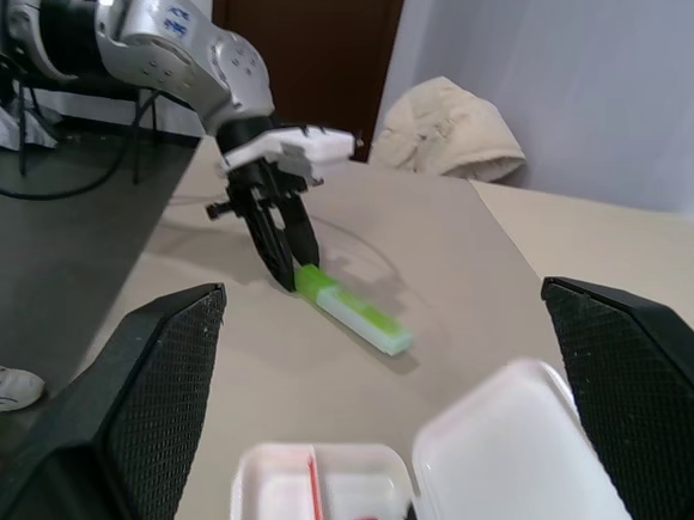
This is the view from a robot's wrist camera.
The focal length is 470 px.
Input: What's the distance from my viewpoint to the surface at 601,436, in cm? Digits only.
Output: 8.0
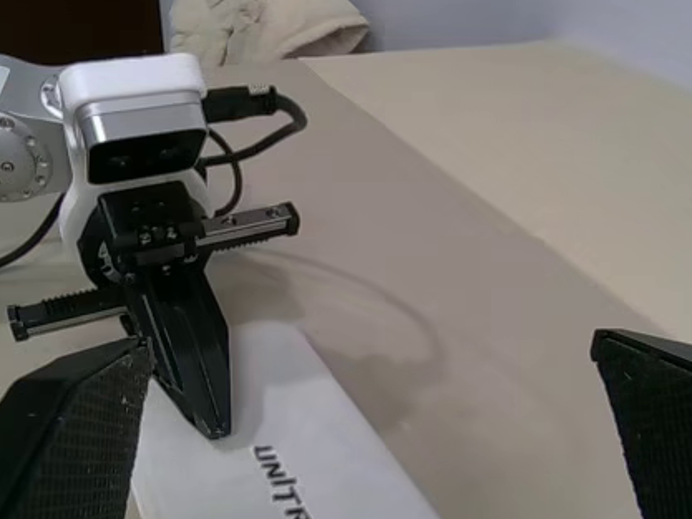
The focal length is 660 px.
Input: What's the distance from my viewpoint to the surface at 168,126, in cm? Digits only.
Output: 22.4
